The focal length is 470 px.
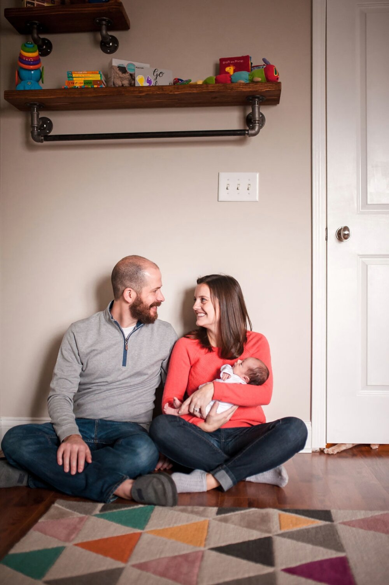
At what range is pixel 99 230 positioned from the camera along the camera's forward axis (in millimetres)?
2045

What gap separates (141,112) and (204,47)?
1.25 ft

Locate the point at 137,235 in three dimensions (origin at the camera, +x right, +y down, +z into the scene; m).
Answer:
(-0.25, -0.25, 2.03)

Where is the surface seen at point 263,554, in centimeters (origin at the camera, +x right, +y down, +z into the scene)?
(17, 63, 112)

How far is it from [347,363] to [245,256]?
0.62 metres

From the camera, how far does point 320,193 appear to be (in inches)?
77.0

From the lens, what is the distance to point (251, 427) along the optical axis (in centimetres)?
171

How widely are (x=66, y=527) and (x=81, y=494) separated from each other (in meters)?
0.20

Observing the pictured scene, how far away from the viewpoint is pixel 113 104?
1983 mm

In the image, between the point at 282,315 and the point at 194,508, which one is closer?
the point at 194,508

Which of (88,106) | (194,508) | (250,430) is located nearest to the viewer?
(194,508)

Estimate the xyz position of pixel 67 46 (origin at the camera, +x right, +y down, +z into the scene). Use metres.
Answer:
(-0.55, -1.07, 2.04)

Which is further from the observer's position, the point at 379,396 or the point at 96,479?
the point at 379,396

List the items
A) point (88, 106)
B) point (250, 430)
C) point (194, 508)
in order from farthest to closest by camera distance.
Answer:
point (88, 106) > point (250, 430) > point (194, 508)

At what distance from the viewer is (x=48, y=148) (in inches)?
81.2

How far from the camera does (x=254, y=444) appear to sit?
1552 mm

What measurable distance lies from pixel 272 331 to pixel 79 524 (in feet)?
3.49

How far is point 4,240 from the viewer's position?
2.08m

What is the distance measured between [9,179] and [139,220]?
2.01 ft

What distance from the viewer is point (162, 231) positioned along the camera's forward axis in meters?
2.02

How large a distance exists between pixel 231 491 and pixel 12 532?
0.68 m

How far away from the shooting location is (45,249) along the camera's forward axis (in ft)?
6.77
